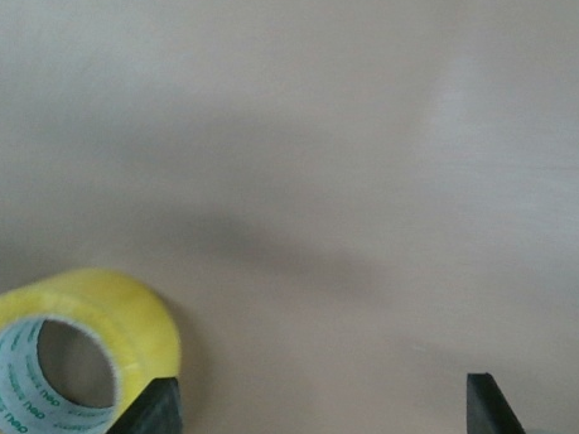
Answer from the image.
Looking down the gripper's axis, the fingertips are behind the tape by 10.4 cm.
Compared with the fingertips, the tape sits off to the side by 18.2 cm to the left.
